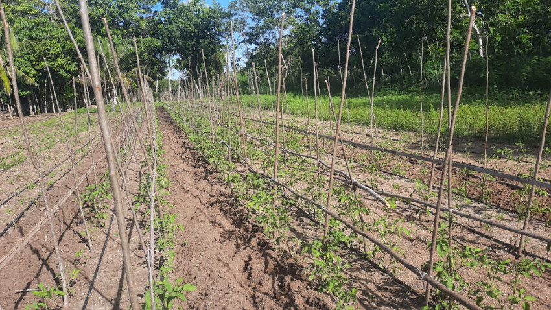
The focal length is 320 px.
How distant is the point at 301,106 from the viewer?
1419cm

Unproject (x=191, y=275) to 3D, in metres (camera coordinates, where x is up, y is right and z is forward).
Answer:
(-1.02, -0.71, 2.69)

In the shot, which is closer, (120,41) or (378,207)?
(378,207)

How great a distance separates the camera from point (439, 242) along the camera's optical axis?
6.63 ft

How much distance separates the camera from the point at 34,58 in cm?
1989

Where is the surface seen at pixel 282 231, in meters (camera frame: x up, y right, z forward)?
(-0.78, 0.08, 3.26)

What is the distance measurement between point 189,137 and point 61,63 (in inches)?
671

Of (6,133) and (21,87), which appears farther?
(21,87)

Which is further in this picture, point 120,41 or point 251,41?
point 251,41

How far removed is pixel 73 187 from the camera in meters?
4.99

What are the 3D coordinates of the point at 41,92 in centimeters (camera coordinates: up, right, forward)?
(455, -1704, 2311)

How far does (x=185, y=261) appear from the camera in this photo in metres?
2.94

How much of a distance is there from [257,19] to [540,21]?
26265mm

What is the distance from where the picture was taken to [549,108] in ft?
8.59

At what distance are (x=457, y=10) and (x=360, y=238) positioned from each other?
43.1 ft

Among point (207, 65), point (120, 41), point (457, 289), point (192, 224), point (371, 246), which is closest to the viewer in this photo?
point (457, 289)

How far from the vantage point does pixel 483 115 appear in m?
7.74

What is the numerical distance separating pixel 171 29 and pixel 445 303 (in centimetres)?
3219

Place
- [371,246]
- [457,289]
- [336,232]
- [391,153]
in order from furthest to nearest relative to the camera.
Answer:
[391,153] > [371,246] > [336,232] > [457,289]

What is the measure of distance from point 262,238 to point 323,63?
874 inches

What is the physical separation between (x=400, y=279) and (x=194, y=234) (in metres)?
2.04

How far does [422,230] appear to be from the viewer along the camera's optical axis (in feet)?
10.9

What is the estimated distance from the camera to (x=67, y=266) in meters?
2.88
